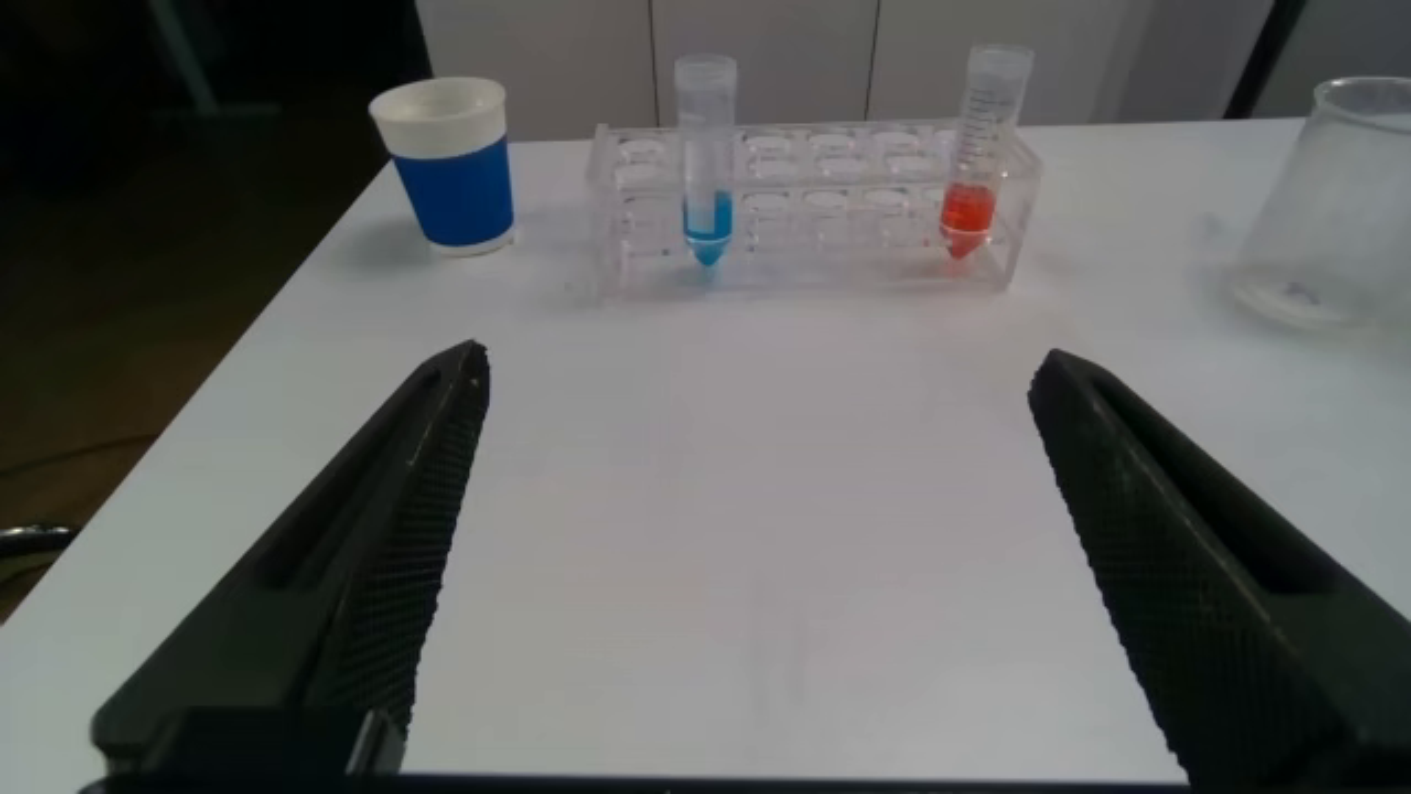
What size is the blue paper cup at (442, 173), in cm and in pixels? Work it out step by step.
Real size ≈ 10.8 cm
Endpoints: (435, 80), (448, 254)
Apparent size = √((448 - 435)² + (254 - 80)²) = 174 px
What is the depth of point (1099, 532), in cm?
9.7
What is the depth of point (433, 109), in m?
0.443
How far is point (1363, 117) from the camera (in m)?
0.324
